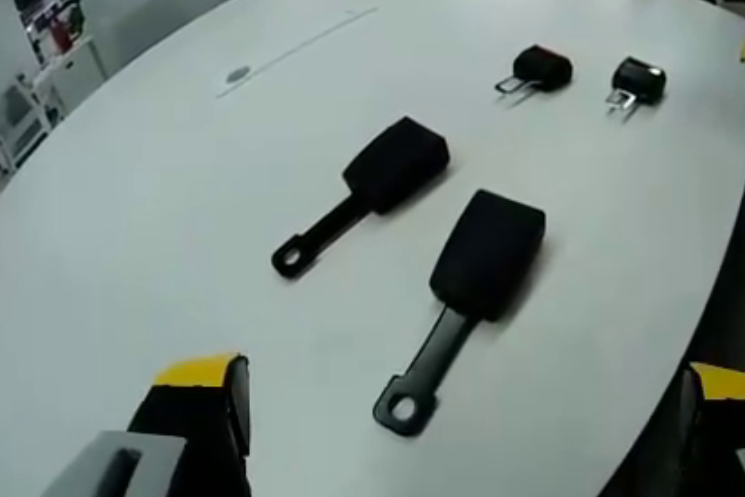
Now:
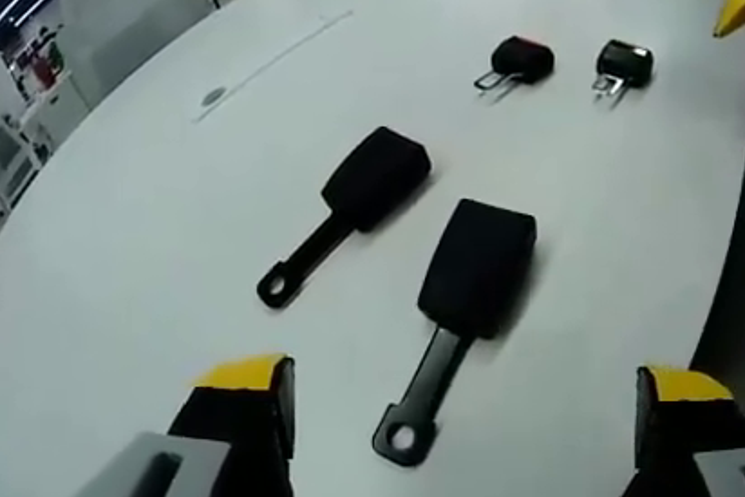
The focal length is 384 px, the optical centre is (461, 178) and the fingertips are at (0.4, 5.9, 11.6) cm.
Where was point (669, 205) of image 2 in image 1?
[672, 214]
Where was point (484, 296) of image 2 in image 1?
[492, 281]
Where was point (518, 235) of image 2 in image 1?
[528, 228]
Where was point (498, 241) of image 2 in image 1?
[509, 231]
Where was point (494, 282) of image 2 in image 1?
[503, 269]
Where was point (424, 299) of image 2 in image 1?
[435, 279]
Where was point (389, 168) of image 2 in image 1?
[410, 157]
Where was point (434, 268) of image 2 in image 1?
[447, 252]
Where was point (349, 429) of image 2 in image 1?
[351, 397]
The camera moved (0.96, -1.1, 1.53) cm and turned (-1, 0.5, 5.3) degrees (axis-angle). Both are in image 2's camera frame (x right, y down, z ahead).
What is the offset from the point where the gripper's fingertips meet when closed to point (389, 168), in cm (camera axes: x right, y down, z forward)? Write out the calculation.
Same point in image 1: (410, 157)
Lens distortion: too large to triangulate
Depth by eye ≈ 26.0 cm
Right of the camera = (x − centre x) × depth / focal length = (389 − 461) × 26.0 / 384 = -4.9 cm
Down from the camera = (y − centre y) × depth / focal length = (168 − 178) × 26.0 / 384 = -0.7 cm
Offset = (right, down, depth) − fingertips = (-4.9, -0.7, 26.0) − (0.4, 5.9, 11.6) = (-5.3, -6.6, 14.4) cm
Between the fingers? no
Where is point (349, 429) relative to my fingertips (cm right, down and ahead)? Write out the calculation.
Same point in image 1: (351, 397)
Lens distortion: too large to triangulate
Depth by eye ≈ 17.5 cm
Right of the camera ≈ -6.2 cm
Down from the camera ≈ 14.0 cm
Offset = (right, down, depth) − fingertips = (-6.2, 14.0, 17.5) − (0.4, 5.9, 11.6) = (-6.6, 8.1, 5.9) cm
Between the fingers? no
